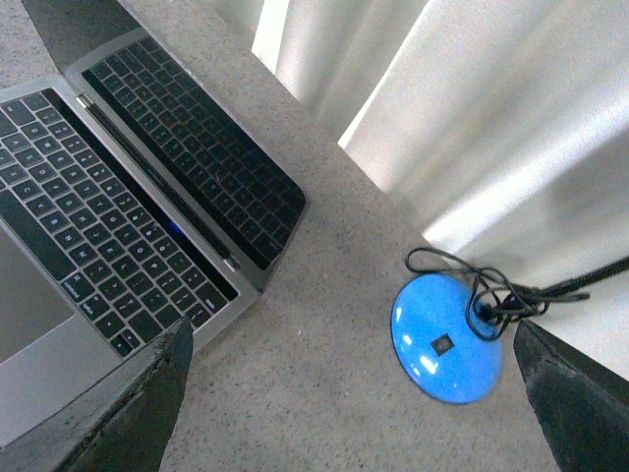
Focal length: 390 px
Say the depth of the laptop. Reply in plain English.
Looks like 14.0 inches.
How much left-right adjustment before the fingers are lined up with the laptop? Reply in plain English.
Maybe 6.4 inches left.
